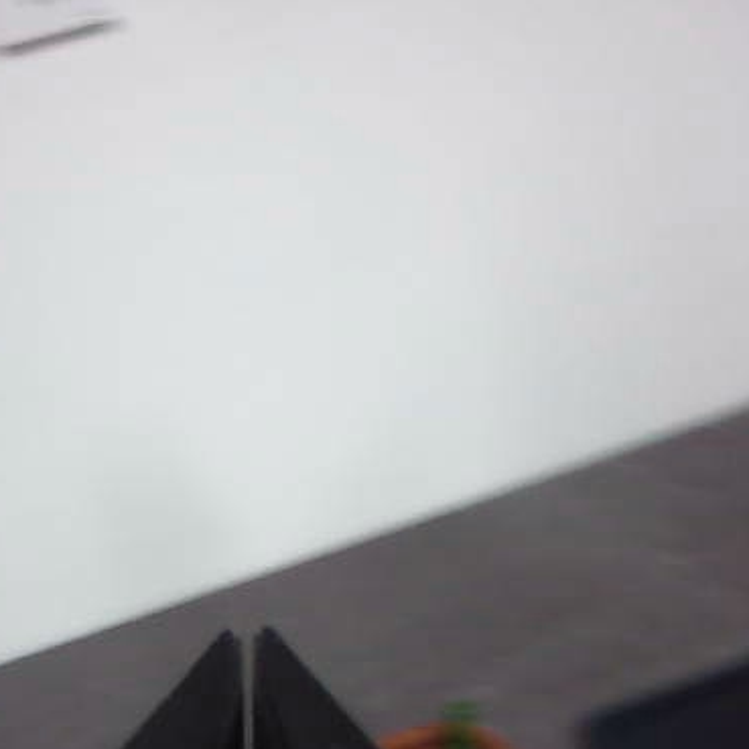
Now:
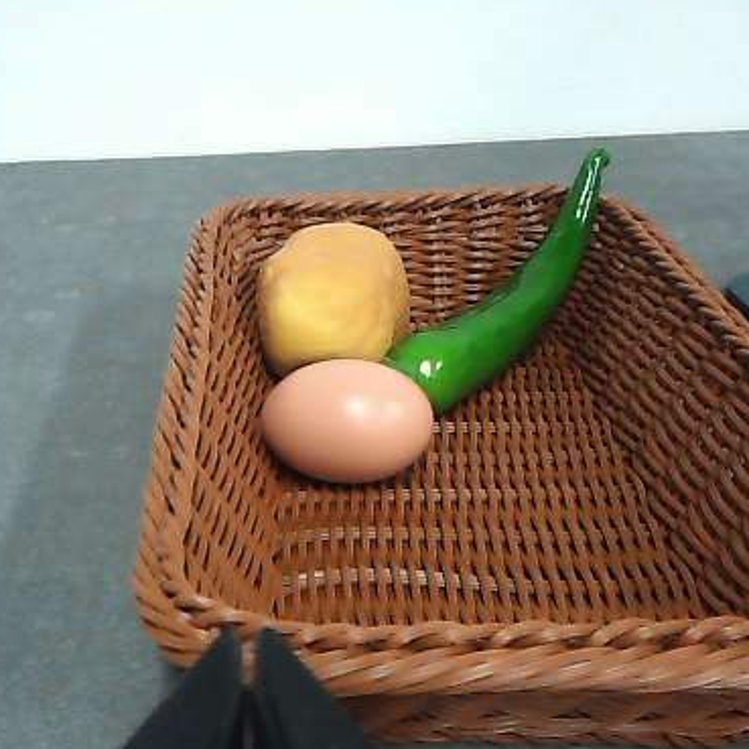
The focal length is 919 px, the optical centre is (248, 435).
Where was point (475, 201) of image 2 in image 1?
out of view
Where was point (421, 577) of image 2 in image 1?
out of view
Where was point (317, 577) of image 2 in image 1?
out of view
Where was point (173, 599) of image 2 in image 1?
out of view
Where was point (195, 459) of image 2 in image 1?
out of view
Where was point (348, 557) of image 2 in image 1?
out of view
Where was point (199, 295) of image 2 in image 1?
out of view
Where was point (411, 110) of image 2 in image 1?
[265, 547]
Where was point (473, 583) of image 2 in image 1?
out of view
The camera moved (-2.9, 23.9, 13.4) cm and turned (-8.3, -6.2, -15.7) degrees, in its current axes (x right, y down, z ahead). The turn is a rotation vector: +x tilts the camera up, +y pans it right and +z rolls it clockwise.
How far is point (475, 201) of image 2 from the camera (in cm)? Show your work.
In image 1: out of view, so can't triangulate
Depth: about 42.5 cm
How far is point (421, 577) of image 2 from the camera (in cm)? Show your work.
In image 1: out of view, so can't triangulate
Depth: about 29.1 cm
